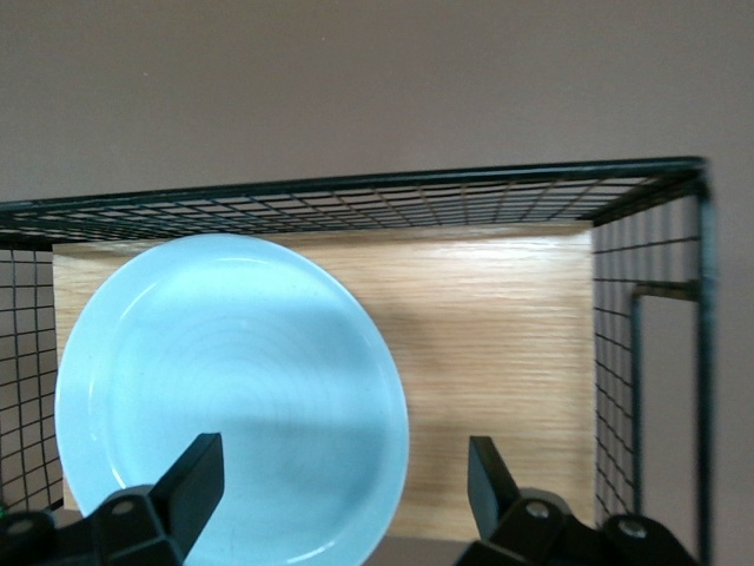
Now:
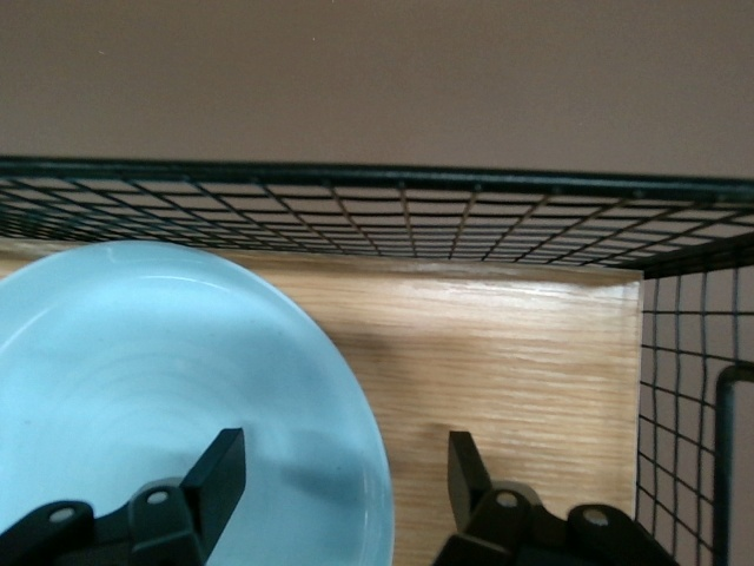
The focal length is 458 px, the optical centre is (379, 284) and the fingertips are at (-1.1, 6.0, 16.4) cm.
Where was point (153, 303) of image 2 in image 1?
[220, 279]
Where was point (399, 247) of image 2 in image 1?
[397, 220]
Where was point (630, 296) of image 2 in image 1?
[583, 241]
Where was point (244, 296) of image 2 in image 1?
[288, 269]
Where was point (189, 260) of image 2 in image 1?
[242, 245]
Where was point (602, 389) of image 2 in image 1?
[564, 316]
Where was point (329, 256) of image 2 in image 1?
[346, 232]
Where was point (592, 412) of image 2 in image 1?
[557, 334]
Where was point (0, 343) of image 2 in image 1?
[116, 318]
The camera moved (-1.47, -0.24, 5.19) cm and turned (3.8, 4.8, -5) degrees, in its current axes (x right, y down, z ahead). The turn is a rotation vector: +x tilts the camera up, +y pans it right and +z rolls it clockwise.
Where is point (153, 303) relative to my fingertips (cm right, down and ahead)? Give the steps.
In image 1: (220, 279)
Lens distortion: small
Without the rotation = (220, 279) rotated by (-3.8, -4.8, 5) degrees = (175, 294)
Disparity in x = 175 - 153 = 22 px
Pixels from centre = 175 - 379 = -204 px
Depth = (focal length * move right - pixels from centre * move ahead) / disparity = (458 * (-1.47) - (-204) * 5.19) / 22 = (-673.26 - (-1058.76)) / 22 = 385.5 / 22 = 17.5 cm
Right of the camera = (x - centre x) * depth / focal length = (153 - 379) * 17.5 / 458 = -8.6 cm
Down from the camera = (y - centre y) * depth / focal length = (303 - 284) * 17.5 / 458 = 0.7 cm
From the fingertips = (right, down, depth) - fingertips = (-8.6, 0.7, 17.5) - (-1.1, 6.0, 16.4) = (-7.5, -5.3, 1.1) cm
Would closing now pinch that exact spot? no
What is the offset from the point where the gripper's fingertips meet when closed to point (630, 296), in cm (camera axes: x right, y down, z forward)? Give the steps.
In image 1: (583, 241)
Lens distortion: small
Without the rotation = (583, 241) rotated by (-3.8, -4.8, 5) degrees = (540, 288)
Disparity in x = 540 - 630 = -90 px
Pixels from centre = 540 - 379 = 161 px
Depth = (focal length * move right - pixels from centre * move ahead) / disparity = (458 * (-1.47) - 161 * 5.19) / (-90) = (-673.26 - 835.59) / (-90) = -1508.85 / (-90) = 16.8 cm
Right of the camera = (x - centre x) * depth / focal length = (630 - 379) * 16.8 / 458 = 9.2 cm
Down from the camera = (y - centre y) * depth / focal length = (296 - 284) * 16.8 / 458 = 0.4 cm
From the fingertips = (right, down, depth) - fingertips = (9.2, 0.4, 16.8) - (-1.1, 6.0, 16.4) = (10.3, -5.6, 0.4) cm
Would closing now pinch that exact spot? no
